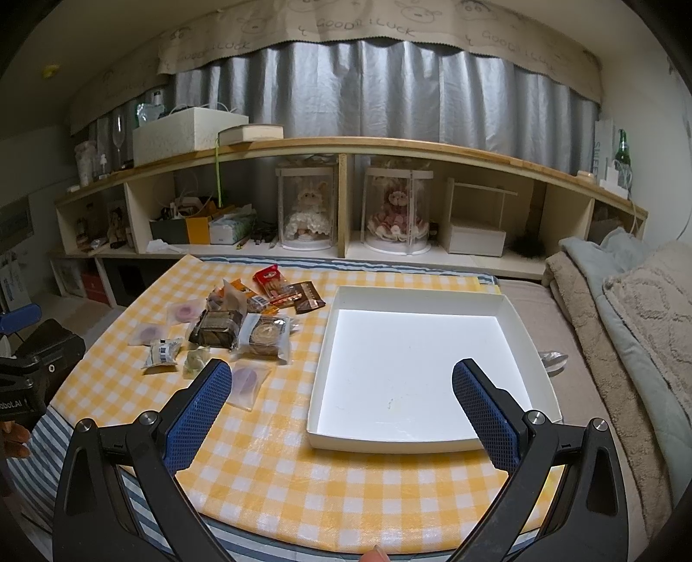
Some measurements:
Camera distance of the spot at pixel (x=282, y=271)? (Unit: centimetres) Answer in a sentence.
Looking through the camera, the spot at pixel (x=282, y=271) is about 57.2 centimetres away.

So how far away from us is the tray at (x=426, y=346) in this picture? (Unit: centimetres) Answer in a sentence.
Seen from the camera, the tray at (x=426, y=346) lies at a depth of 39.7 centimetres.

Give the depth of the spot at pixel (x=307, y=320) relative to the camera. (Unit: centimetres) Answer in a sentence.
Looking through the camera, the spot at pixel (x=307, y=320) is about 44.8 centimetres away.

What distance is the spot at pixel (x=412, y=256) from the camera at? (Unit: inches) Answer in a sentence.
Measured from the camera, the spot at pixel (x=412, y=256) is 25.5 inches away.

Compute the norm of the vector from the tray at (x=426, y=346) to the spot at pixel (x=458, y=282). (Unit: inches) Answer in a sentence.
The direct distance between the tray at (x=426, y=346) and the spot at pixel (x=458, y=282) works out to 7.7 inches.

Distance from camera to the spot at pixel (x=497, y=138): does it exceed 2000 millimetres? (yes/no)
No

